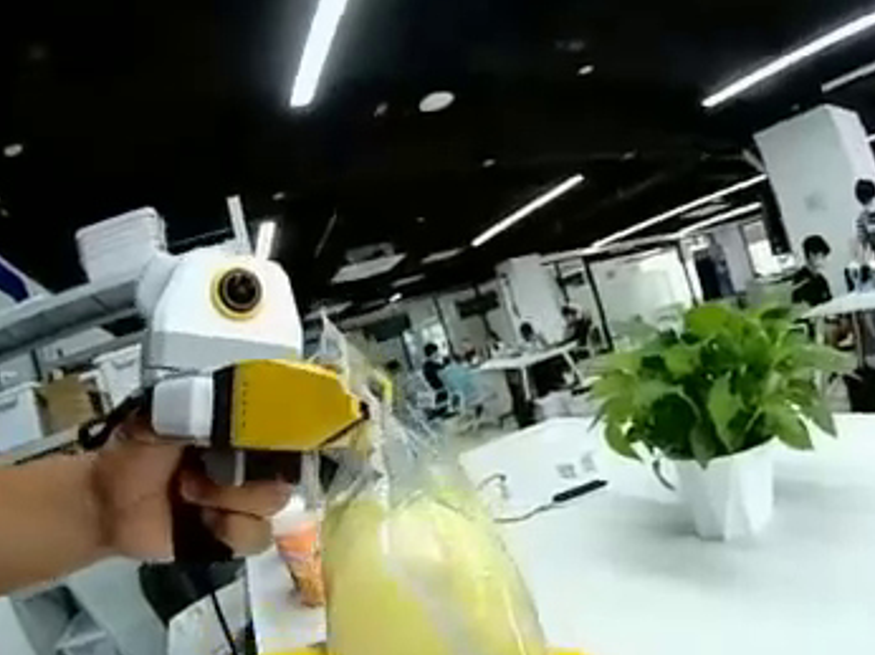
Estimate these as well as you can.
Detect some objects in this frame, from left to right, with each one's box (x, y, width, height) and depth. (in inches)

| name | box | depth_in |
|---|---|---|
| cardboard box | [35, 377, 69, 58] | 73.0 |
| white storage box | [76, 207, 88, 74] | 81.3 |
| white storage box | [94, 346, 48, 61] | 75.9 |
| orange paper cup | [273, 511, 53, 96] | 33.6 |
| ceiling air conditioner | [331, 243, 74, 40] | 220.9 |
| green potted plant | [594, 303, 256, 236] | 22.0 |

